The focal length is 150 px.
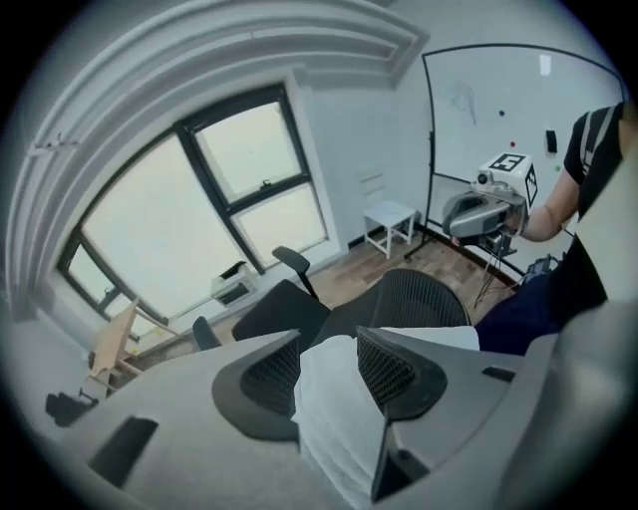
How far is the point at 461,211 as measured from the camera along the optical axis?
0.589 feet

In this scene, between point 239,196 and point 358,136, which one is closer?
point 358,136

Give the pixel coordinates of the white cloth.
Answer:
(338, 418)

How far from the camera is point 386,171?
1.418m

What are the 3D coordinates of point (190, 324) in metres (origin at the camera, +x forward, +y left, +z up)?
(1.347, 1.570, -0.828)

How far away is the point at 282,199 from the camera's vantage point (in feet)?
4.691

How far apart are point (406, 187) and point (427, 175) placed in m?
0.324

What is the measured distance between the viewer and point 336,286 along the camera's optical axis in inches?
56.69

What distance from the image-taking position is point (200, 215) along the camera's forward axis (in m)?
1.144

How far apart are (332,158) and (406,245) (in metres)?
1.201

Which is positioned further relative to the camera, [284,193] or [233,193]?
[284,193]

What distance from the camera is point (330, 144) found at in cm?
106.3

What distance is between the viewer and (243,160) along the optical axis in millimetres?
1095

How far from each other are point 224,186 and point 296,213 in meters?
0.753

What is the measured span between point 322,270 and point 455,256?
4.720 feet

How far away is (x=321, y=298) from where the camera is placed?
138.0 centimetres

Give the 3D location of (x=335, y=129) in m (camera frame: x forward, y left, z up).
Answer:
(1.008, -0.095, 1.004)
